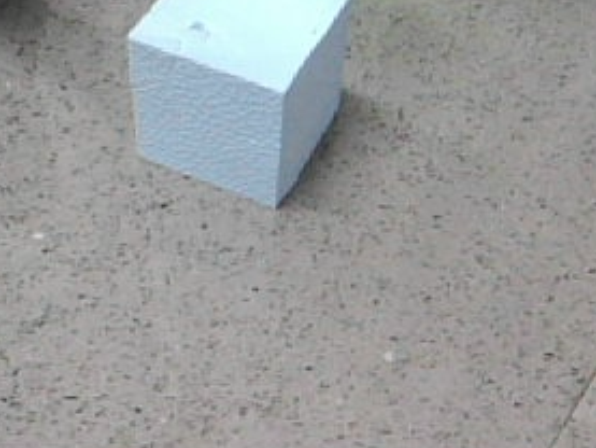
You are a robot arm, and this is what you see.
How far apart, point to point, are the spot at 235,382 and the spot at 579,7?
(1) 90.6 cm
(2) 48.2 cm
(3) 170.3 cm
(4) 25.7 cm
-> (4)
closest to cam between the spot at 440,421 and the spot at 579,7?
(1) the spot at 440,421
(2) the spot at 579,7
-> (1)
Please report the distance between the lens and the spot at 560,306.
(1) 20.0 cm
(2) 38.2 cm
(3) 10.5 cm
-> (2)
How far would I have to move to get from the spot at 560,306 to the spot at 244,309 in a straight line?
(1) 11.4 cm
(2) 18.5 cm
(3) 7.1 cm
(4) 30.1 cm
-> (1)
